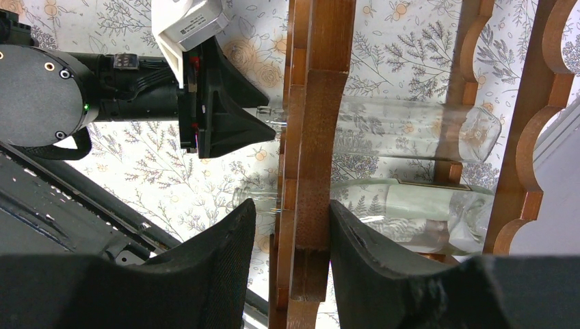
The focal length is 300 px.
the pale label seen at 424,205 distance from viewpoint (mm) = 347
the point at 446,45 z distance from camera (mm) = 366
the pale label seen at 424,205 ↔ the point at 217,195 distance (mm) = 256
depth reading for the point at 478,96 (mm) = 383
